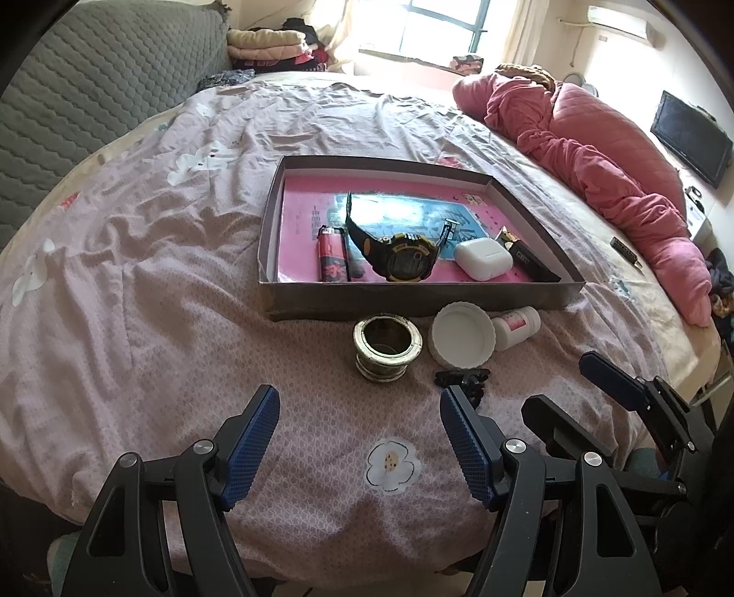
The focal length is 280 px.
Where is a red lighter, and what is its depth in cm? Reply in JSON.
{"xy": [331, 255], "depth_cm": 21.8}
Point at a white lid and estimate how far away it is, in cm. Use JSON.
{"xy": [461, 338], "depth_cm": 19.4}
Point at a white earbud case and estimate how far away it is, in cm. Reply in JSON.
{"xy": [483, 260], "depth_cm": 22.8}
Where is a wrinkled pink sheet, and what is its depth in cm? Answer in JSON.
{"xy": [161, 276], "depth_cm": 18.8}
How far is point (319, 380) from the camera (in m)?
0.17
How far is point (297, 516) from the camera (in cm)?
11.9
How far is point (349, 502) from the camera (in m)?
0.13
